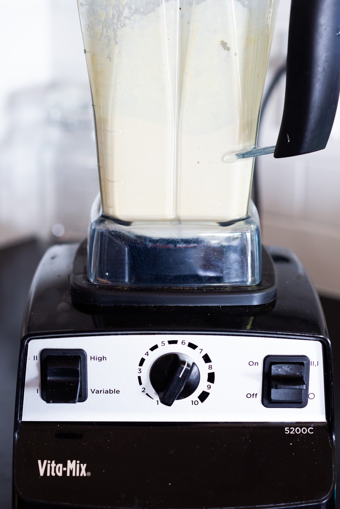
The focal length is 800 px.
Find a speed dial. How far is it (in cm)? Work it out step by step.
Position in the image: (176, 372)
Edges: (137, 369), (214, 377)
Apparent size = sqrt((214 - 137)**2 + (377 - 369)**2) = 77 px
True size ~ 5.0 cm
Distance from the camera = focal length * true size / apparent size = 800 * 5.0 / 77 = 51.9 cm
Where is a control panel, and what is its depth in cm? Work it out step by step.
Position in the image: (175, 379)
Edges: (26, 379), (321, 379)
Apparent size = 321 - 26 = 295 px
True size ~ 19.2 cm
Distance from the camera = focal length * true size / apparent size = 800 * 19.2 / 295 = 52.1 cm
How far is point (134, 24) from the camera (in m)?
0.52
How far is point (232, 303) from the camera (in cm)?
54.1
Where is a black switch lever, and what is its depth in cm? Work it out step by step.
Position in the image: (63, 376)
Edges: (60, 349), (66, 403)
Apparent size = sqrt((66 - 60)**2 + (403 - 349)**2) = 54 px
True size ~ 3.4 cm
Distance from the camera = focal length * true size / apparent size = 800 * 3.4 / 54 = 50.4 cm
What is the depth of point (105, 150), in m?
0.56
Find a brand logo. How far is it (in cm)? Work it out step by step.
Position in the image: (62, 468)
Edges: (38, 467), (90, 472)
Apparent size = sqrt((90 - 38)**2 + (472 - 467)**2) = 52 px
True size ~ 3.2 cm
Distance from the camera = focal length * true size / apparent size = 800 * 3.2 / 52 = 49.2 cm
